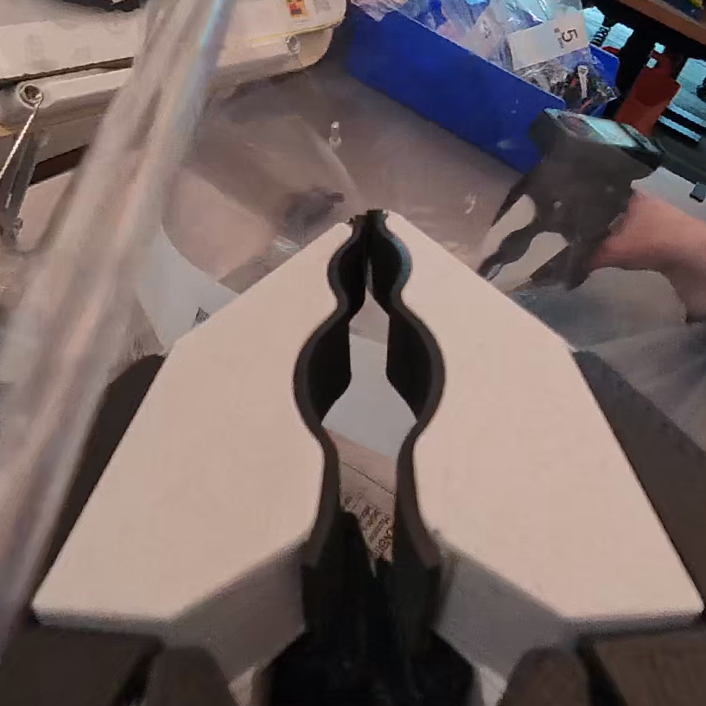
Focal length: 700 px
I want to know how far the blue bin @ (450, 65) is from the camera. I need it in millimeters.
The blue bin @ (450, 65) sits about 753 millimeters away.

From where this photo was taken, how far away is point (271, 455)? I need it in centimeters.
It's roughly 8.1 centimeters from the lens.

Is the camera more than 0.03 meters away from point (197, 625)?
Yes.

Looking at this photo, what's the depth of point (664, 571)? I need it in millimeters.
68 millimeters.

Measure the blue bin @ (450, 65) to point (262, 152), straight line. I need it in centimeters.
I get 24.7 centimeters.

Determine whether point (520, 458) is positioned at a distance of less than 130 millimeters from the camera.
Yes.

